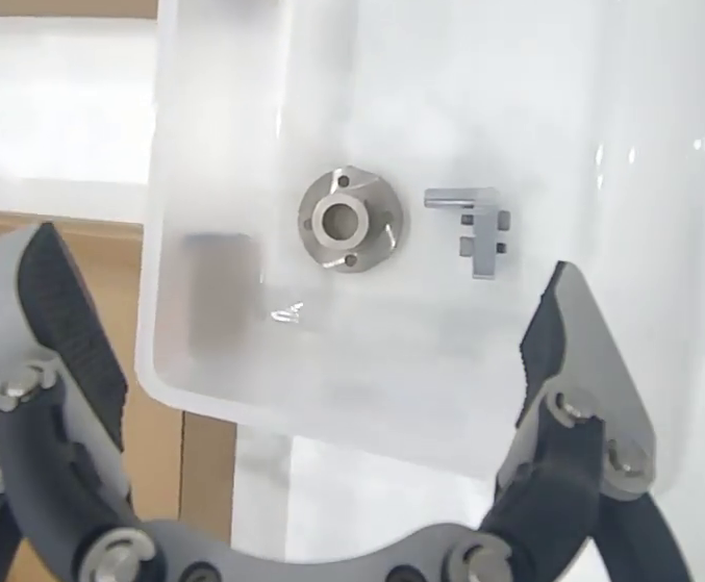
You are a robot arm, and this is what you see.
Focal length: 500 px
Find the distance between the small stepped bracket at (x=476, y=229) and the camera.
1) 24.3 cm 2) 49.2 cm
1

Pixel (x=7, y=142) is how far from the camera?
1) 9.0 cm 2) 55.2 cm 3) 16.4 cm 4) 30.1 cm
4

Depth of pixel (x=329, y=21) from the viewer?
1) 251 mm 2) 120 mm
1

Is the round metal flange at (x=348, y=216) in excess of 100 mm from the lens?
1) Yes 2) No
1

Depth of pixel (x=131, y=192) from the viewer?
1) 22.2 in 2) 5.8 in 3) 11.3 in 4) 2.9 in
3

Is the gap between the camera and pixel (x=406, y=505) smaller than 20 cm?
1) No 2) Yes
1

